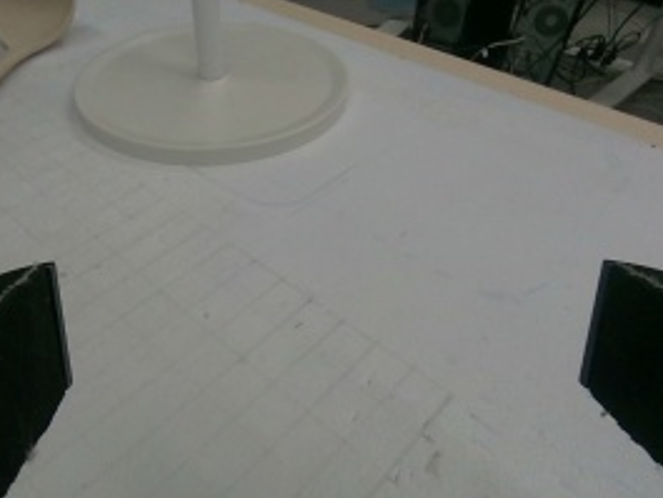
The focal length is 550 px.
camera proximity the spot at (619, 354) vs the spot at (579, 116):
the spot at (619, 354)
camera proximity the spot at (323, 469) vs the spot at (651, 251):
the spot at (323, 469)
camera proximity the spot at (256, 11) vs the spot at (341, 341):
the spot at (341, 341)
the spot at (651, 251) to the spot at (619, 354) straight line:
25.7 cm
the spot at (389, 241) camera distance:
30.3 cm
